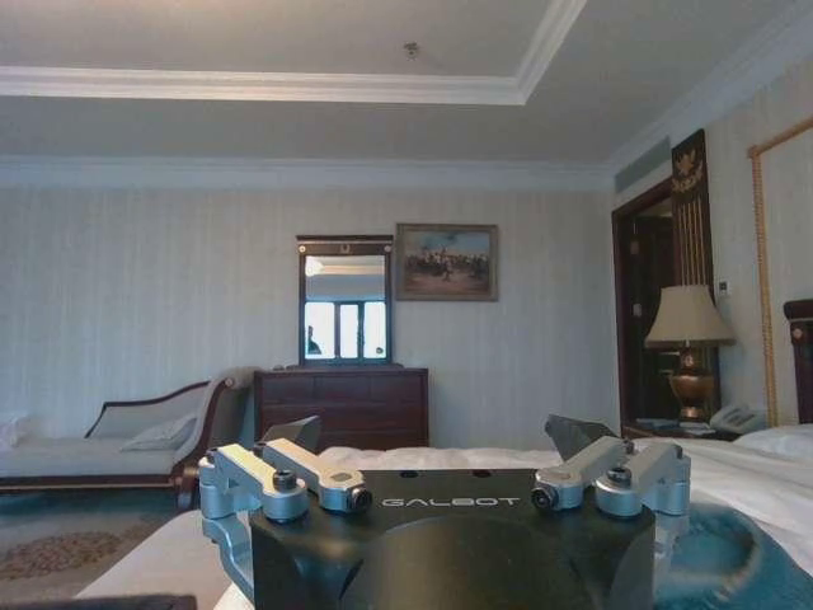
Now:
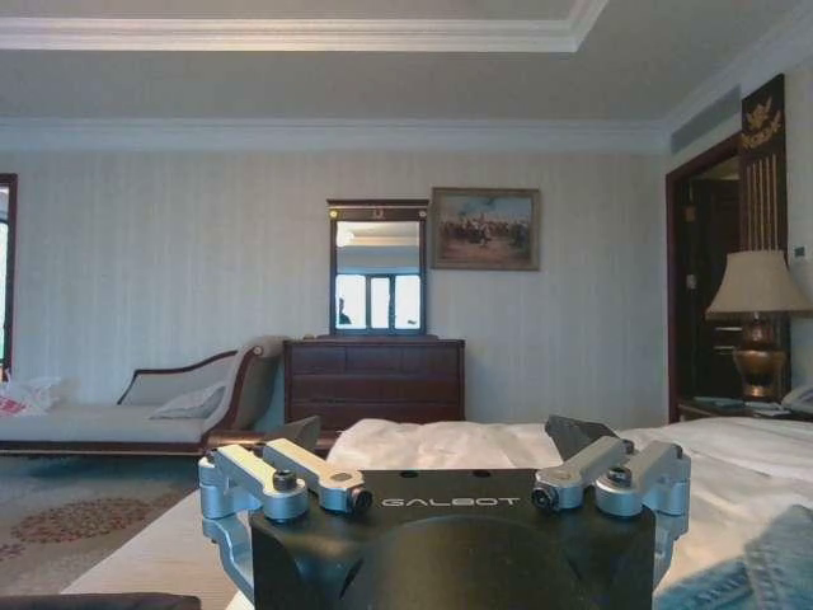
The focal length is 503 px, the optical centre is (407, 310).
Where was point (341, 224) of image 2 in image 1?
[309, 258]
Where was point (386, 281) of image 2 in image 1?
[355, 310]
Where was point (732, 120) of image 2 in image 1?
[666, 165]
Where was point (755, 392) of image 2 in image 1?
[689, 413]
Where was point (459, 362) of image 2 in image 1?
[423, 390]
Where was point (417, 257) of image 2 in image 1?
[382, 289]
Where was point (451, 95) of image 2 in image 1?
[413, 140]
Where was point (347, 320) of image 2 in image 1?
[316, 351]
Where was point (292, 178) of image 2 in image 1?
[263, 215]
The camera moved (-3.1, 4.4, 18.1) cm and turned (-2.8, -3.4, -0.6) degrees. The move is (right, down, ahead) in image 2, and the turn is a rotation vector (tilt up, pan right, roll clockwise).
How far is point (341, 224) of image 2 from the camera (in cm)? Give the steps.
In image 1: (309, 258)
Lens distortion: small
With the camera's turn undone = (309, 258) rotated by (2.8, 3.4, 0.6) degrees = (340, 233)
Parallax in y = 233 - 224 = 9 px, too small to triangulate
Depth by eye ~ 369.9 cm
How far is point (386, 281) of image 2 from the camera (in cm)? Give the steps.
In image 1: (355, 310)
Lens distortion: small
With the camera's turn undone = (355, 310) rotated by (2.8, 3.4, 0.6) degrees = (385, 285)
Parallax in y = 285 - 281 = 4 px, too small to triangulate
Depth by eye ~ 369.3 cm
